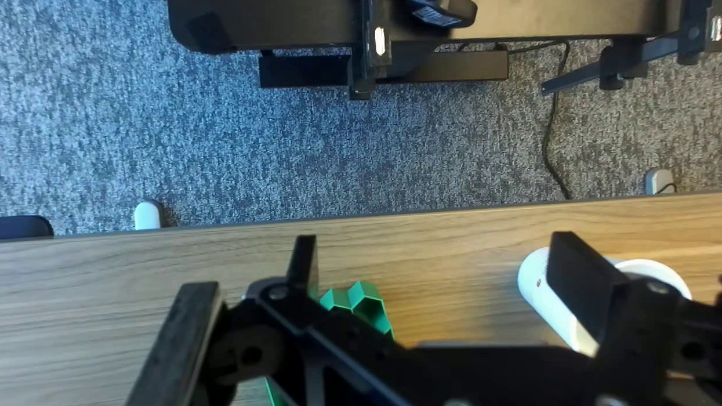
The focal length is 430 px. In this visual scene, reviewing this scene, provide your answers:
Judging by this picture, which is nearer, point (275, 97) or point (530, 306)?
point (530, 306)

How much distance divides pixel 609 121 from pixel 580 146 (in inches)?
3.96

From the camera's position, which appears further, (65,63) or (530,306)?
(65,63)

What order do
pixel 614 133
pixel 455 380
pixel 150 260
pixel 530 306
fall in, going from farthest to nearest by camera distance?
pixel 614 133 > pixel 530 306 > pixel 150 260 > pixel 455 380

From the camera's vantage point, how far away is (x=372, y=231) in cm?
37.8

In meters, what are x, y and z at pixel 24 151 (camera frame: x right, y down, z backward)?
(-0.813, -0.124, -1.022)

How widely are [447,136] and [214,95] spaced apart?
0.604m

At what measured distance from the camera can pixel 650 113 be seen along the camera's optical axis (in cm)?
115.7

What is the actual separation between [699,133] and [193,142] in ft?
4.453

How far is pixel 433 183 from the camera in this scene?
1.154 metres

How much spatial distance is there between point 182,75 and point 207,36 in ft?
2.586

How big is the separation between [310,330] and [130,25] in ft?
3.789

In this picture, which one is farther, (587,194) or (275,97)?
(587,194)

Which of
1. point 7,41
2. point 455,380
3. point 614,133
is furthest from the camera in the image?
point 614,133

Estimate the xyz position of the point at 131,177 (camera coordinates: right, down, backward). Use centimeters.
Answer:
(-56.9, -6.4, -105.4)

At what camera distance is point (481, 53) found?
104.1 cm

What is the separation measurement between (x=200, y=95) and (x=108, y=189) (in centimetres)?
32.8

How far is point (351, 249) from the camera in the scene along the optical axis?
0.377m

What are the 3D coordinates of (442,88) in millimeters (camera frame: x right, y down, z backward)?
(210, -297, -1105)

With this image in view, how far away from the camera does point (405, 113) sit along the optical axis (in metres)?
1.109

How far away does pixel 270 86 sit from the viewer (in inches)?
39.36

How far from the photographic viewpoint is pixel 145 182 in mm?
1060

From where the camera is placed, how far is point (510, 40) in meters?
0.368
